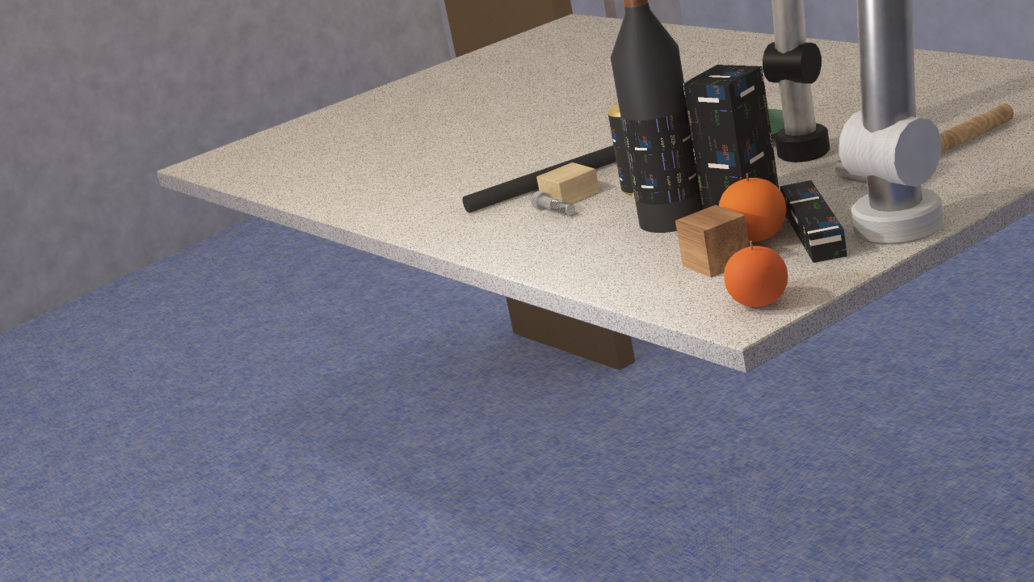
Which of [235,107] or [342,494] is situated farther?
[235,107]

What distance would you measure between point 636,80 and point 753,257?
341 millimetres

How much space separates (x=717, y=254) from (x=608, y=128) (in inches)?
26.82

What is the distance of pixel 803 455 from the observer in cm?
347.1

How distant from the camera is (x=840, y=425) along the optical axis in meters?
3.558

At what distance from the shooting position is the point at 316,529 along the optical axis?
357.4 cm

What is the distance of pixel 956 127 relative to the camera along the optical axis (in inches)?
90.79

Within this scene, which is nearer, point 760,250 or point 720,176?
point 760,250

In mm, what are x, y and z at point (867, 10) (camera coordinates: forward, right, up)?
(1970, 407, 326)

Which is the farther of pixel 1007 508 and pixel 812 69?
pixel 1007 508

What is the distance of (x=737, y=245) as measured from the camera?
205.9 centimetres

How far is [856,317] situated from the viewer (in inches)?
158.66

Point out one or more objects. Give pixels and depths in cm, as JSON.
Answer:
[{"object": "bottle", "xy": [654, 120], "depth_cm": 216.1}, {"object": "cube", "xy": [711, 239], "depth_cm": 203.8}]

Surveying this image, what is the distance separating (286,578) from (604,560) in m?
0.655

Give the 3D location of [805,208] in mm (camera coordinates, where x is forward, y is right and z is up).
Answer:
(2104, 358, 103)

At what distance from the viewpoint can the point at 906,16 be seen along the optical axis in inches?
77.58

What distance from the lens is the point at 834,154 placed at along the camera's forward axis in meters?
2.373

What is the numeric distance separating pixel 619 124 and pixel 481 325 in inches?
83.42
